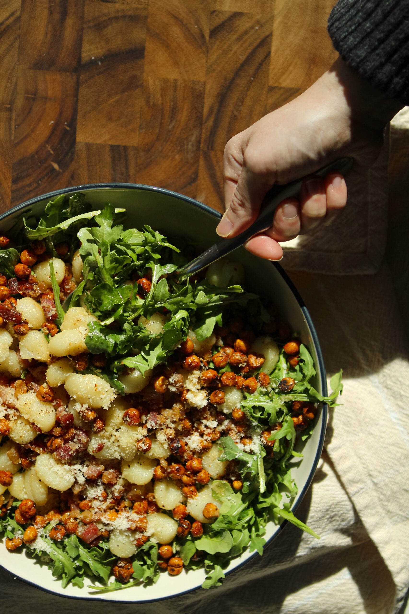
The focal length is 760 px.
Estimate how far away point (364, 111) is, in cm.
48.2
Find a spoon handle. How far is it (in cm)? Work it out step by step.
Pixel: (261, 220)
Endpoints: (178, 279), (348, 157)
Size in pixels = sqrt((348 - 178)^2 + (279 - 157)^2) = 209 px
Real size: about 13.5 cm
Distance from the camera = focal length * real size / size in pixels = 760 * 13.5 / 209 = 49.1 cm
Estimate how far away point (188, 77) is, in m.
0.569
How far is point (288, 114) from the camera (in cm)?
48.5
